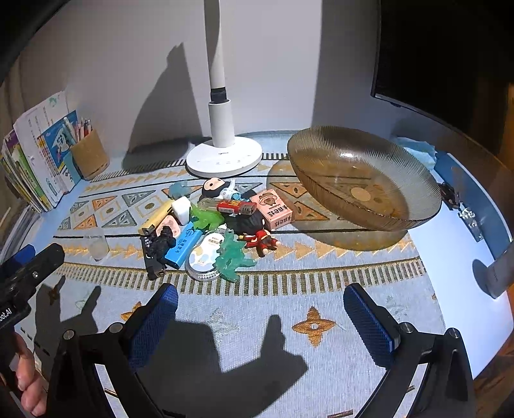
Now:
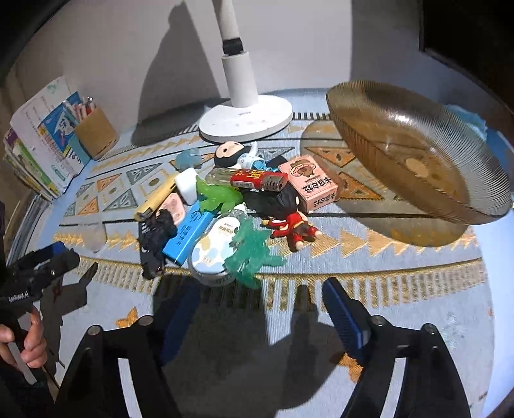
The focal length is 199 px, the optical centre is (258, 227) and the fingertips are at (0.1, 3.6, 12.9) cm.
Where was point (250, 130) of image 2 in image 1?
[228, 168]
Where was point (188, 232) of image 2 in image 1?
[184, 244]
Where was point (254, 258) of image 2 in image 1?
[234, 258]
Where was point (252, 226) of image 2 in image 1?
[232, 238]
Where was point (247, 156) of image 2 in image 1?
[227, 190]
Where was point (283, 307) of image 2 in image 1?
[255, 293]
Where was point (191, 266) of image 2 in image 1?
[188, 267]
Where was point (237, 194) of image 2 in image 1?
[220, 217]
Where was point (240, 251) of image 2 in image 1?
[225, 255]
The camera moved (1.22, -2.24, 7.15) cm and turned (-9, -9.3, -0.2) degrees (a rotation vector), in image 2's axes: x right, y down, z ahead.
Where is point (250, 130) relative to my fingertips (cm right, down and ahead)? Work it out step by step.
Same point in image 1: (228, 168)
Lens distortion: too large to triangulate
Depth ≈ 25.0 cm
Right of the camera ≈ -1.1 cm
Down from the camera ≈ -13.4 cm
From the fingertips = (right, down, depth) - fingertips = (-1.1, -13.4, 25.0) - (0.1, 3.6, 12.9) = (-1.2, -17.0, 12.1) cm
If I closed now, would that point be between the fingertips? no
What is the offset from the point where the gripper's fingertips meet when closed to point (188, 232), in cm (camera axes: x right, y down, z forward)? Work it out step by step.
Same point in image 1: (184, 244)
Lens distortion: small
Corrected for the turn = (184, 244) rotated by (9, 9.3, 0.2) degrees = (219, 212)
Parallax in x = 219 - 188 = 31 px
Pixels from centre = 219 - 258 = -39 px
Depth = (focal length × move right - pixels from centre × move ahead) / parallax = (199 × 1.22 - (-39) × 7.15) / 31 = (242.78 - (-278.85)) / 31 = 521.63 / 31 = 16.8 cm
Right of the camera ≈ -6.2 cm
Down from the camera ≈ 0.4 cm
From the fingertips = (right, down, depth) - fingertips = (-6.2, 0.4, 16.8) - (0.1, 3.6, 12.9) = (-6.3, -3.2, 3.9) cm
If I closed now, would that point be between the fingertips? no
